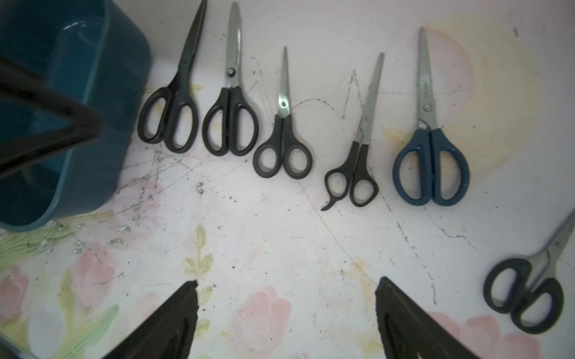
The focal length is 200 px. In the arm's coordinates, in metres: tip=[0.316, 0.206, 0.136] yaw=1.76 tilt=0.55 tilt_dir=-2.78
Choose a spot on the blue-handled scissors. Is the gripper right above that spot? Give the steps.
Blue-handled scissors: pixel (428, 142)
Where the gripper would land: (297, 237)
Offset right in the picture ≈ 0.128 m
Offset up in the picture ≈ 0.092 m
Picture right, in the arm's axes = (cos(yaw), sin(yaw)) = (cos(1.76), sin(1.76)) = (-0.188, 0.982)
Picture up, in the arm's axes = (-sin(yaw), cos(yaw)) = (-0.982, -0.188)
Move = offset right × picture right + offset up × picture up = 0.128 × (-0.188, 0.982) + 0.092 × (-0.982, -0.188) = (-0.114, 0.108) m
Target = tip + move = (0.316, 0.206) + (-0.114, 0.108) = (0.202, 0.314) m
Length of the move = √((-0.114)² + 0.108²) = 0.157 m
Lined up (within 0.02 m)? 0.157 ≥ 0.02, so no
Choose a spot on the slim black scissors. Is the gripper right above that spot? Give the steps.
Slim black scissors: pixel (282, 142)
Where the gripper would land: (297, 237)
Offset right in the picture ≈ -0.017 m
Offset up in the picture ≈ 0.096 m
Picture right, in the arm's axes = (cos(yaw), sin(yaw)) = (cos(1.76), sin(1.76)) = (-0.188, 0.982)
Picture up, in the arm's axes = (-sin(yaw), cos(yaw)) = (-0.982, -0.188)
Move = offset right × picture right + offset up × picture up = -0.017 × (-0.188, 0.982) + 0.096 × (-0.982, -0.188) = (-0.091, -0.035) m
Target = tip + move = (0.316, 0.206) + (-0.091, -0.035) = (0.225, 0.171) m
Length of the move = √((-0.091)² + (-0.035)²) = 0.097 m
Lined up (within 0.02 m)? 0.097 ≥ 0.02, so no
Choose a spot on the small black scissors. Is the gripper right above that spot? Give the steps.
Small black scissors: pixel (176, 96)
Where the gripper would land: (297, 237)
Offset right in the picture ≈ -0.142 m
Offset up in the picture ≈ 0.149 m
Picture right, in the arm's axes = (cos(yaw), sin(yaw)) = (cos(1.76), sin(1.76)) = (-0.188, 0.982)
Picture up, in the arm's axes = (-sin(yaw), cos(yaw)) = (-0.982, -0.188)
Move = offset right × picture right + offset up × picture up = -0.142 × (-0.188, 0.982) + 0.149 × (-0.982, -0.188) = (-0.120, -0.167) m
Target = tip + move = (0.316, 0.206) + (-0.120, -0.167) = (0.196, 0.039) m
Length of the move = √((-0.120)² + (-0.167)²) = 0.206 m
Lined up (within 0.02 m)? 0.206 ≥ 0.02, so no
